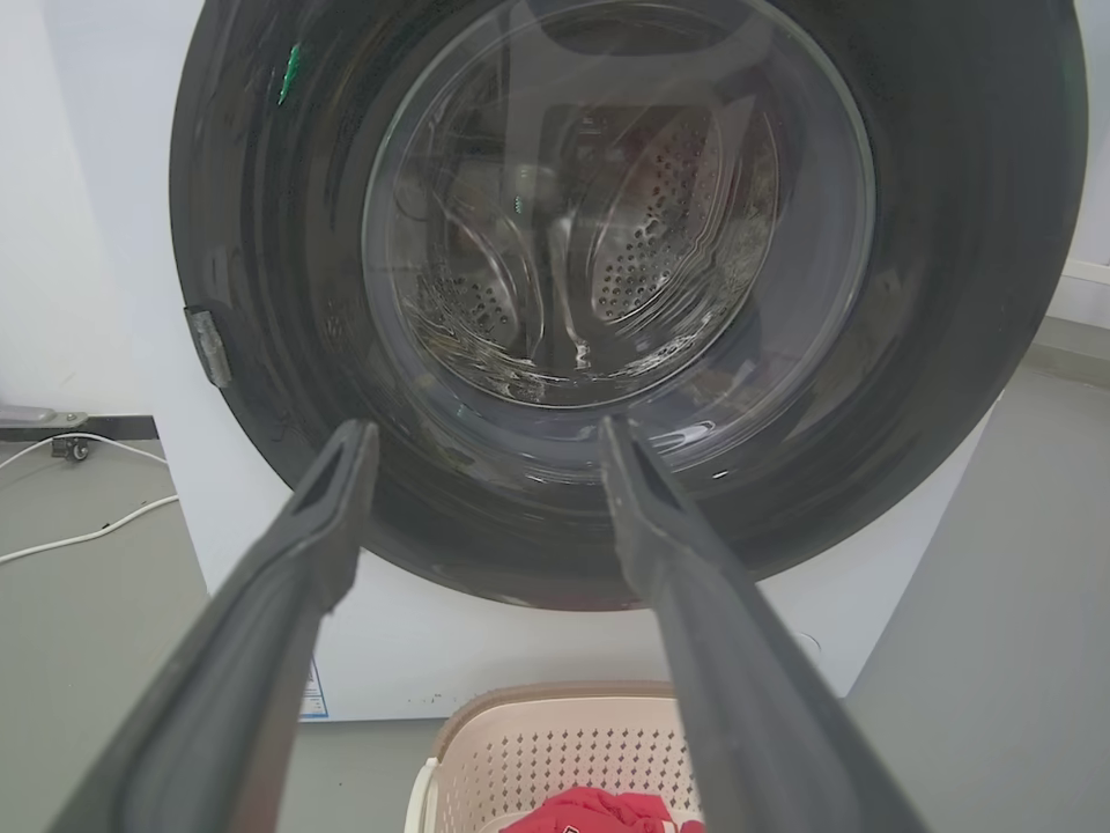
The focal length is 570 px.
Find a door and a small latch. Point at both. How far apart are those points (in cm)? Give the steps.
Door: pixel (968, 230), depth ≈ 30.4 cm
Small latch: pixel (209, 346), depth ≈ 32.5 cm
Offset in the image plane ≈ 42.9 cm
Depth offset = 32.5 − 30.4 = 2.1 cm
Total distance = √(offset in the image plane² + depth offset²) = √(42.9² + 2.1²) = 43.0 cm
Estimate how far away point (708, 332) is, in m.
0.43
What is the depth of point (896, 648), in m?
0.68
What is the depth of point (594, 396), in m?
0.44
